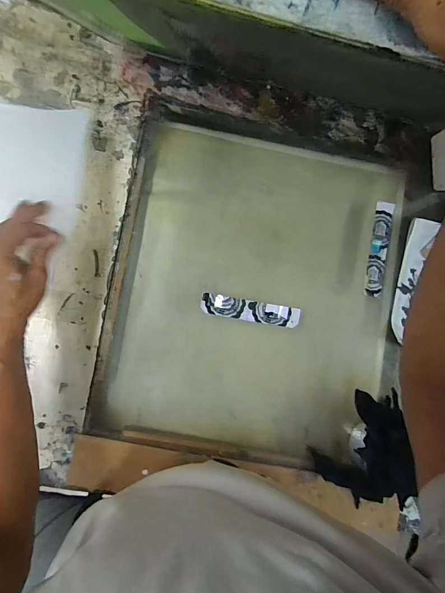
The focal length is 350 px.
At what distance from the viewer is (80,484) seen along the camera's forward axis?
19.86 inches

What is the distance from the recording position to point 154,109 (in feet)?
1.742

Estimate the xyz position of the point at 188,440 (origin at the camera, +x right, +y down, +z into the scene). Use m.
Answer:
(-0.053, 0.223, 0.535)

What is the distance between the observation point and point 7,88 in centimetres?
50.5

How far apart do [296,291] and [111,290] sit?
11.92 inches

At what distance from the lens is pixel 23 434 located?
369mm

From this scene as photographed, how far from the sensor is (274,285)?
592mm

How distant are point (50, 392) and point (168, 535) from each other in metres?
0.325

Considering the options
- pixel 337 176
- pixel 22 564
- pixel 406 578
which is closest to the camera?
pixel 406 578

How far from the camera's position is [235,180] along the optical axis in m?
0.570

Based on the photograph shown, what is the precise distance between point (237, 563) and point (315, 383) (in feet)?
1.253

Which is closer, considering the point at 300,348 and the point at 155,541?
the point at 155,541

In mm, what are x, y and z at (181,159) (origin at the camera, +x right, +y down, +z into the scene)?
(-65, -218, 551)

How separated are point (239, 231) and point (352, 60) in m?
0.302

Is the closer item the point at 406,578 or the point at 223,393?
the point at 406,578

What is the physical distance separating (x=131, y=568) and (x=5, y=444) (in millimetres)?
202

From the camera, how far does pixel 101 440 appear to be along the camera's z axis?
51.0cm

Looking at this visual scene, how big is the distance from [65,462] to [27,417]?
17.1cm

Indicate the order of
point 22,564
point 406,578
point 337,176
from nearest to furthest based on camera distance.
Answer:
1. point 406,578
2. point 22,564
3. point 337,176

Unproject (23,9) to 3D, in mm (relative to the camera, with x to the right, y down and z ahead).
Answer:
(-292, -421, 509)

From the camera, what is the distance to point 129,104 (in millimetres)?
526

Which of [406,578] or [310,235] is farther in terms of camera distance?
[310,235]

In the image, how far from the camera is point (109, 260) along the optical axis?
0.519 m
